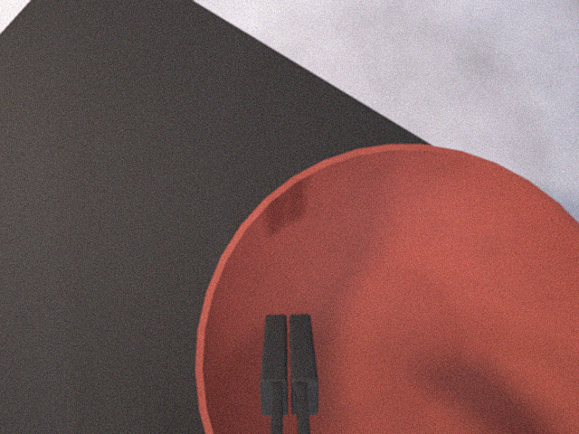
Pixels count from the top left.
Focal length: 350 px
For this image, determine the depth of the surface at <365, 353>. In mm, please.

approximately 187 mm

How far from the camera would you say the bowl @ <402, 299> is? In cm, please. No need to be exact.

approximately 19 cm

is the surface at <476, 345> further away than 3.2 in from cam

yes

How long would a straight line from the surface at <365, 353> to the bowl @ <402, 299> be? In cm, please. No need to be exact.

approximately 4 cm

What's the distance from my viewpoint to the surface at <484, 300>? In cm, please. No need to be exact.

approximately 19 cm

